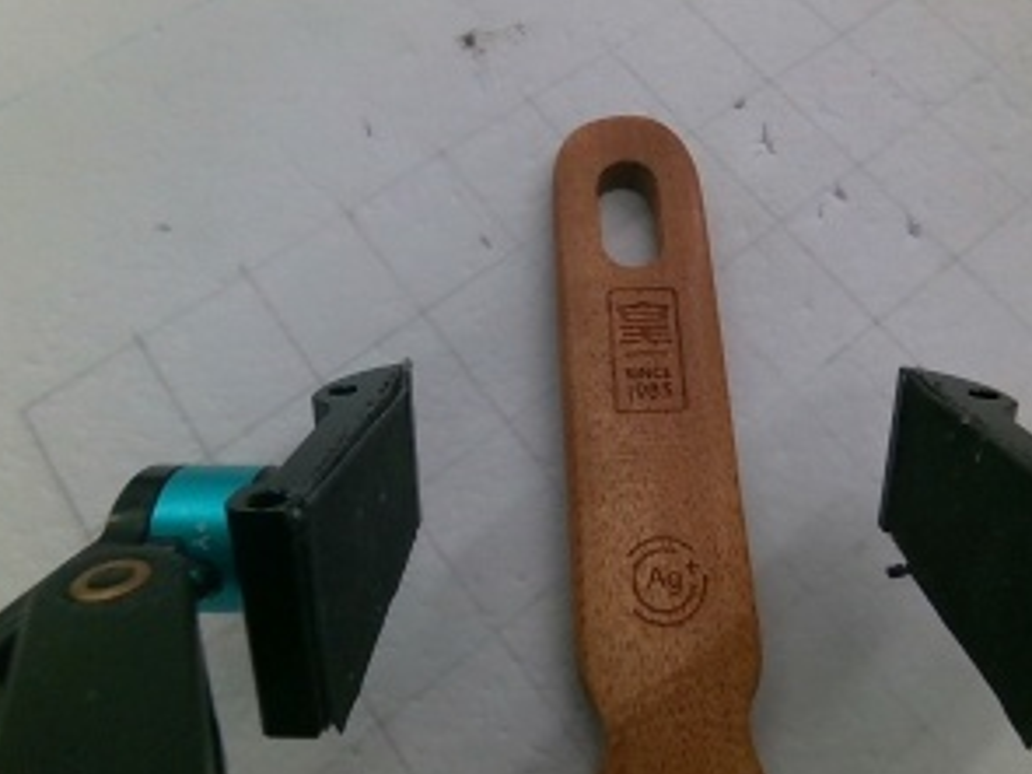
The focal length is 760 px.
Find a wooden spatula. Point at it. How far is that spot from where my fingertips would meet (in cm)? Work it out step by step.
Where the fingertips would meet: pixel (642, 431), depth: about 11.4 cm
Wooden spatula: pixel (659, 488), depth: about 10.9 cm
Forward = object depth - fingertip depth = 10.9 - 11.4 = -0.5 cm
Right of the fingertips: about 0.2 cm
Down from the fingertips: about 0.8 cm
Straight-line distance = sqrt(forward^2 + right^2 + down^2) = sqrt((-0.5)^2 + 0.2^2 + 0.8^2) = 1.0 cm
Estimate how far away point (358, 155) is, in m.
0.136
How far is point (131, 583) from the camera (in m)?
0.063
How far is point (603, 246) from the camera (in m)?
0.131
